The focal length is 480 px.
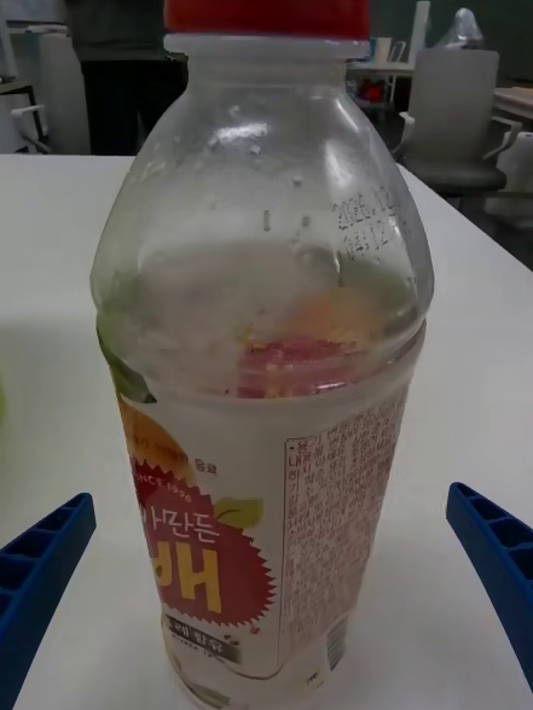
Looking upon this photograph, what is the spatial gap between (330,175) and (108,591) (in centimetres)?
18.4

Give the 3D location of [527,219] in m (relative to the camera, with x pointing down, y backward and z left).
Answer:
(-0.801, -2.787, -1.537)

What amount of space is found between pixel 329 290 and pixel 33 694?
0.573ft

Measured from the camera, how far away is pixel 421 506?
0.23 meters

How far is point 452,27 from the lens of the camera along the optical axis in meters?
3.34

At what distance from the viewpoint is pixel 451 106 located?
7.747 feet

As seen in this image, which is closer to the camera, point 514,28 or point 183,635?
point 183,635

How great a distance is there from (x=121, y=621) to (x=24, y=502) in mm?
83

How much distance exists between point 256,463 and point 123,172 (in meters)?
0.76

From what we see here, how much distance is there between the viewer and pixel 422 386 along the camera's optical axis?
30.6 centimetres

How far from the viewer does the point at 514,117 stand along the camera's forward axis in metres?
2.49

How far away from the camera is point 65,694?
0.16m

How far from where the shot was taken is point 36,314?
0.38m

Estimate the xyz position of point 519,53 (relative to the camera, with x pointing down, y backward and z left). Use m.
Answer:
(-2.150, -3.396, -1.800)

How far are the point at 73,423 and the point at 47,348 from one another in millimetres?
89

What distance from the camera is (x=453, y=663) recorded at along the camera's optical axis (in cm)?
16.8

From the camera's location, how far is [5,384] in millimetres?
302

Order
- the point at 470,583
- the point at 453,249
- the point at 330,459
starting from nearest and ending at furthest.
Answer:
the point at 330,459 < the point at 470,583 < the point at 453,249

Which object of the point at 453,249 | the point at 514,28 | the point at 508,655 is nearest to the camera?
the point at 508,655

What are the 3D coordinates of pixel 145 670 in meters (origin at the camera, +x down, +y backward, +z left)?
(0.112, -0.164, 0.043)

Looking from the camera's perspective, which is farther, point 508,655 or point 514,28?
point 514,28

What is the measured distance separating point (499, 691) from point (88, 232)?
520 mm
